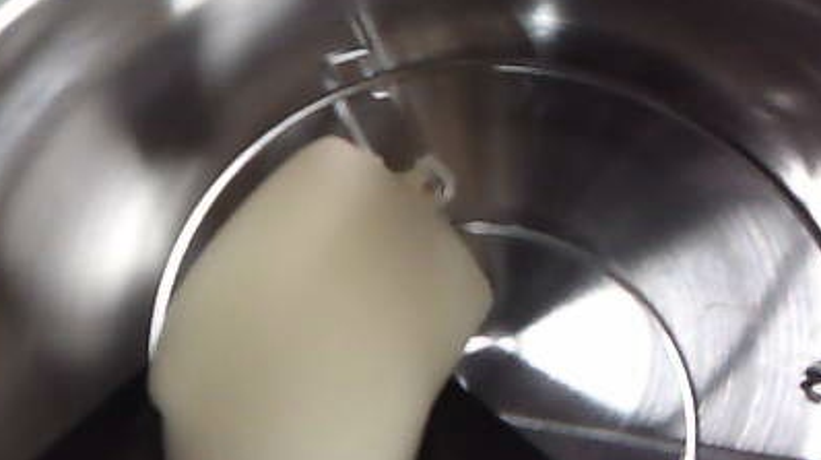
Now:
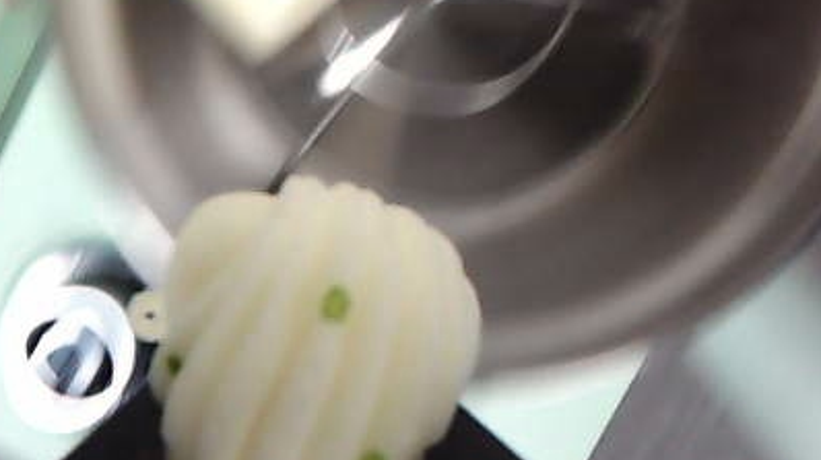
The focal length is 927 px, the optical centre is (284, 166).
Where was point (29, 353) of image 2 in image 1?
out of view
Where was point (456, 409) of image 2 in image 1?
on the gripper
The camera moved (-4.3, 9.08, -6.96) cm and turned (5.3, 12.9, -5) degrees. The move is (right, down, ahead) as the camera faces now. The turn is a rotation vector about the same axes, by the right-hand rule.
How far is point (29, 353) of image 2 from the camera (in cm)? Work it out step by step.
Same point in image 1: out of view, so can't triangulate
Estimated depth: about 24.1 cm
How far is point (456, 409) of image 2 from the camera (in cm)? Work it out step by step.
Same point in image 1: it moves with the camera, so can't triangulate
Estimated depth: about 10.4 cm
